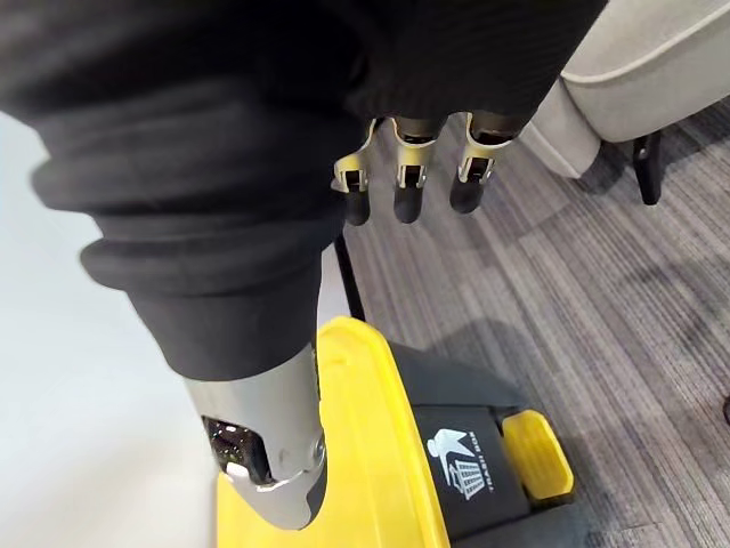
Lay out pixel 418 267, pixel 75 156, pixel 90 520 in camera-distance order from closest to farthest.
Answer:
pixel 75 156 < pixel 90 520 < pixel 418 267

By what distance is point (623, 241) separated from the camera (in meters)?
0.563

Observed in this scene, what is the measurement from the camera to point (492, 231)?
737 mm

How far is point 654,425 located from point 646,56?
1.528 ft

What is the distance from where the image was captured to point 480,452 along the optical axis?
440mm

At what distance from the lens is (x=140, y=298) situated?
0.051m

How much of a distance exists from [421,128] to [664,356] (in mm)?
574

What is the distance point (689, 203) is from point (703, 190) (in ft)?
0.084

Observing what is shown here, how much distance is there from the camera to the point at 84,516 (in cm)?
38.9

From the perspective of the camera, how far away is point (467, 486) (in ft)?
1.219

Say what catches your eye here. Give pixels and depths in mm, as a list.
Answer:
- yellow lid (366, 458): 289 mm
- foot pedal (536, 454): 526 mm

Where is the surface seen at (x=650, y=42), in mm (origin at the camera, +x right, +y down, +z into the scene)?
(251, -207, 285)

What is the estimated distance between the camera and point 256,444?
62mm

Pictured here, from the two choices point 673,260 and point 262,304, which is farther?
point 673,260

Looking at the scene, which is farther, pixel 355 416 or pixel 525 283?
pixel 525 283

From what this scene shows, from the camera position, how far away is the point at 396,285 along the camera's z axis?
2.946 feet

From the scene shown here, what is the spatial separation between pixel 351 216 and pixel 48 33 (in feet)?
0.465

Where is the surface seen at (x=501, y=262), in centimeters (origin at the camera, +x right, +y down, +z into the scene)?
(29.9, -5.1, 70.5)
